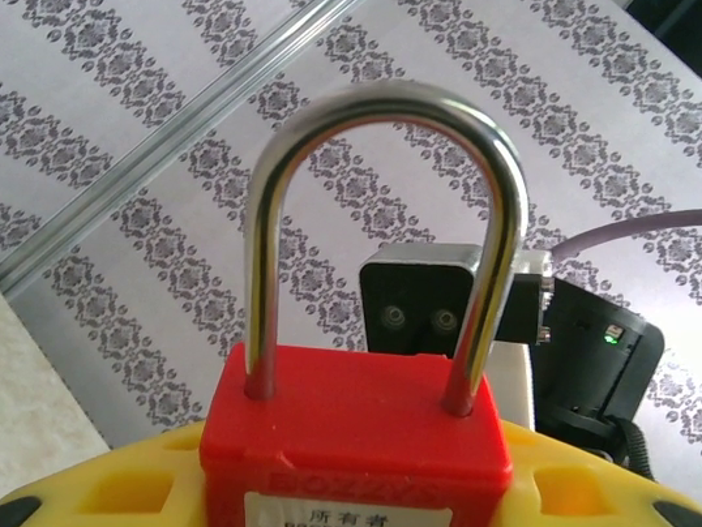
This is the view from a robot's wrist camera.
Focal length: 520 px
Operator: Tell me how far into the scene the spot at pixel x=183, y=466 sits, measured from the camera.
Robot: about 7.2 cm
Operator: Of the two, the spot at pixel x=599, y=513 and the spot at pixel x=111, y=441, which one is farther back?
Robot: the spot at pixel x=111, y=441
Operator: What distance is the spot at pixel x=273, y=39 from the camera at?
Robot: about 74.8 cm
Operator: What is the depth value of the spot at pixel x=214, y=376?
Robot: about 72.1 cm
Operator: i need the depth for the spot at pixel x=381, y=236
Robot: about 73.2 cm
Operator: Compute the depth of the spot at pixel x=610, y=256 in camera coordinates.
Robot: about 70.7 cm
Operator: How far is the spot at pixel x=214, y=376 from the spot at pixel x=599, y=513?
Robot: about 70.2 cm
